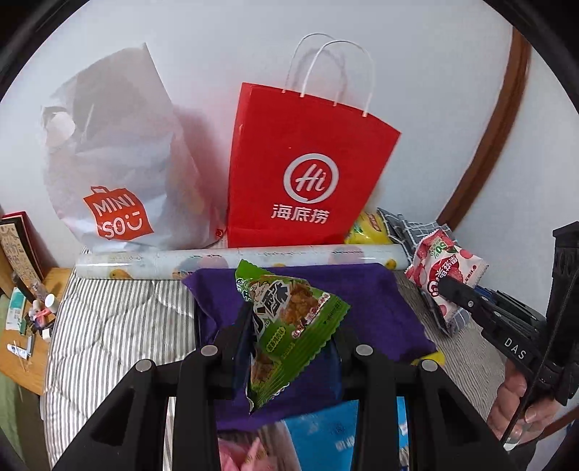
[request] The point at [149, 272] — depth? Don't use digits.
[reply] Twenty-eight centimetres.
[request] Let me check the distance from the point at [437, 124] to the point at [294, 101]. Don't use digits.
[reply] Forty centimetres.
[request] So how far away from us is the point at [381, 301] in this picture? Don't use digits.
[reply] Thirty-seven centimetres.
